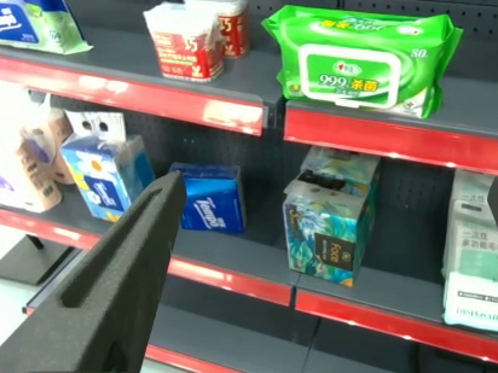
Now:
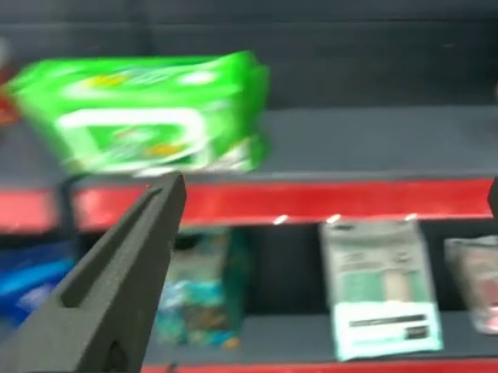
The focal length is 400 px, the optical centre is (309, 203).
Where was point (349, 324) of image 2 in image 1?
[459, 293]
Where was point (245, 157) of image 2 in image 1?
[421, 106]
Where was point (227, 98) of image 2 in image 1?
[429, 49]
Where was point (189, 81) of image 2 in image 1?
[402, 31]
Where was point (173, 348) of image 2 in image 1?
[300, 274]
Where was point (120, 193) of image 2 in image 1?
[319, 117]
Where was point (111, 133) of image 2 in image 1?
[330, 65]
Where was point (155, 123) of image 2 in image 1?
[368, 61]
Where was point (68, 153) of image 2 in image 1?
[292, 77]
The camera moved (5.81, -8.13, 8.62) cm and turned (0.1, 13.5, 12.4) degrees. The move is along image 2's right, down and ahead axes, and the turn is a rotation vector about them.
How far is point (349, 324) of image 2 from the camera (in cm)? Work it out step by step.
Match in image 1: (459, 293)
Lens distortion: small
With the camera's turn undone = (459, 293) rotated by (-0.1, -13.5, -12.4) degrees = (374, 266)
Shift in y = 266 − 324 = -58 px
Pixels from centre = 266 − 203 = 63 px
Depth = (focal length × move down − pixels from centre × move ahead) / shift = (400 × (-8.13) − 63 × 8.62) / (-58) = (-3252 − 543.06) / (-58) = -3795.06 / (-58) = 65.4 cm
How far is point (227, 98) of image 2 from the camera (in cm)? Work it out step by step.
Match in image 1: (429, 49)
Lens distortion: small
With the camera's turn undone = (429, 49) rotated by (-0.1, -13.5, -12.4) degrees = (298, 43)
Shift in x = 298 − 227 = 71 px
Pixels from centre = 298 − 309 = -11 px
Depth = (focal length × move right − pixels from centre × move ahead) / shift = (400 × 5.81 − (-11) × 8.62) / 71 = (2324 − (-94.82)) / 71 = 2418.82 / 71 = 34.1 cm
